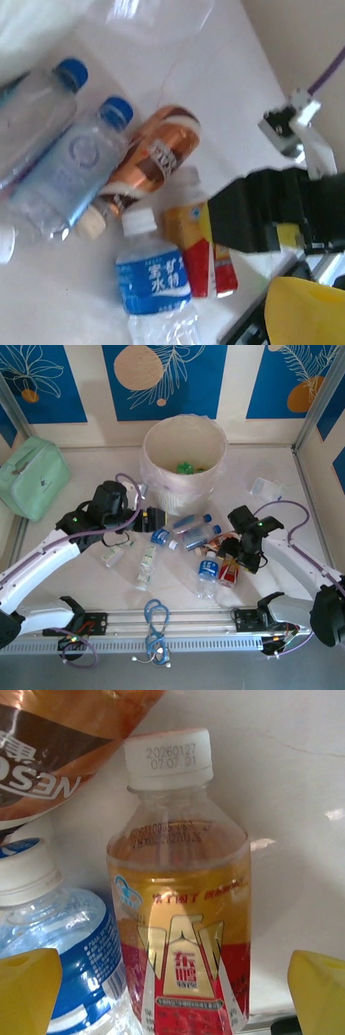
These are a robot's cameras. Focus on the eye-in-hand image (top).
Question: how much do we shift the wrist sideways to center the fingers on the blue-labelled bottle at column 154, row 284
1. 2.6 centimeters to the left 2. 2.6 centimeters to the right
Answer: 2

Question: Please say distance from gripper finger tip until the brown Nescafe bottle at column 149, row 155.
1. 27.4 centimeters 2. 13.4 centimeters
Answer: 1

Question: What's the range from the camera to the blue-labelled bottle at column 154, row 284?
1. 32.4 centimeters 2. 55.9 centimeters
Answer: 1

